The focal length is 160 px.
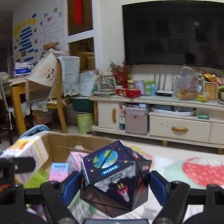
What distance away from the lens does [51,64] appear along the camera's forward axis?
1.49m

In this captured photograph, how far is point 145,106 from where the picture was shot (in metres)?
1.35

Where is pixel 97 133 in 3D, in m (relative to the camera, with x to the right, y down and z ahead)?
(-0.150, 0.214, 1.684)

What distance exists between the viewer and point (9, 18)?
251.6 centimetres

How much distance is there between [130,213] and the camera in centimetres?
26.1

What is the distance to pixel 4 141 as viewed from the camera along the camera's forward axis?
1.63 metres

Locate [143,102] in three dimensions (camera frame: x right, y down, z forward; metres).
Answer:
(0.259, -0.080, 1.360)

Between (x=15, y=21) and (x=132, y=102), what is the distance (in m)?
2.64

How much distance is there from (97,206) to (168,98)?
1.31 meters

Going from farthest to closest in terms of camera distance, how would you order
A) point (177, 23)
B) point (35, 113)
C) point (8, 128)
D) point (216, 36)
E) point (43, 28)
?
point (43, 28) → point (35, 113) → point (8, 128) → point (177, 23) → point (216, 36)

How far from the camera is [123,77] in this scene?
1593mm

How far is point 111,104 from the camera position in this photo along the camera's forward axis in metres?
1.50

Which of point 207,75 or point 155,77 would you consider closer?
point 207,75

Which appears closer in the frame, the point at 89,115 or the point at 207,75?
the point at 207,75

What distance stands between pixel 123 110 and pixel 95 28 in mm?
1001

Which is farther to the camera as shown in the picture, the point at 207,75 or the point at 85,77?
the point at 85,77

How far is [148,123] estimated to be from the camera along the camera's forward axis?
1.38 m

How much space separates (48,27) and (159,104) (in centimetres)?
183.9

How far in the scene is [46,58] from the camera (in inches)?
56.39

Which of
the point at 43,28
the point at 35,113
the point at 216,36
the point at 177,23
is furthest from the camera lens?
the point at 43,28

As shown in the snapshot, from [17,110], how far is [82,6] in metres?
1.39

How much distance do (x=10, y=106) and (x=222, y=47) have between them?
2155mm

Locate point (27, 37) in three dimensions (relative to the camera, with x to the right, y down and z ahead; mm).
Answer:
(-1362, -1254, 2224)
